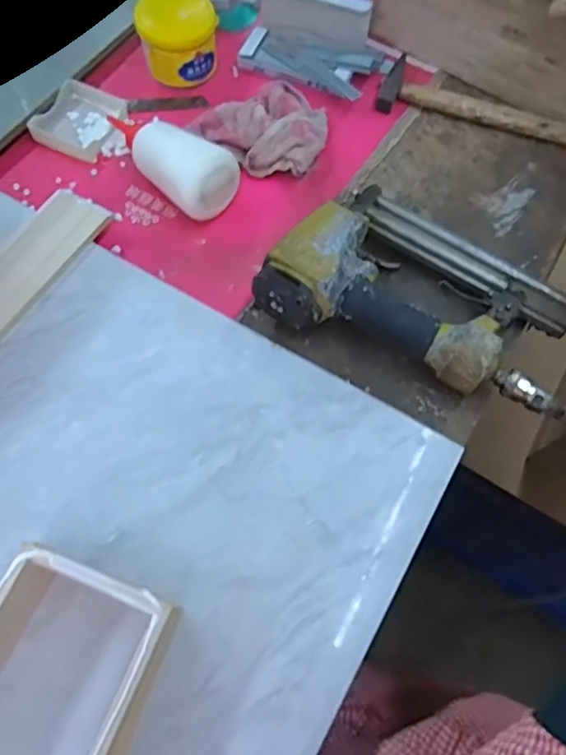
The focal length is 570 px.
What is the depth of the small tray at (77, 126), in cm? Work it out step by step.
Edge pixels: (39, 114), (122, 147)
True size: about 9.1 cm
Size in pixels = sqrt((122 - 39)^2 + (147 - 114)^2) = 89 px
Distance = focal length * true size / size in pixels = 570 * 9.1 / 89 = 58.3 cm
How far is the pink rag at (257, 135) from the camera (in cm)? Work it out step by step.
Edge pixels: (214, 106), (305, 173)
True size: about 11.1 cm
Size in pixels = sqrt((305 - 214)^2 + (173 - 106)^2) = 113 px
Distance = focal length * true size / size in pixels = 570 * 11.1 / 113 = 56.0 cm
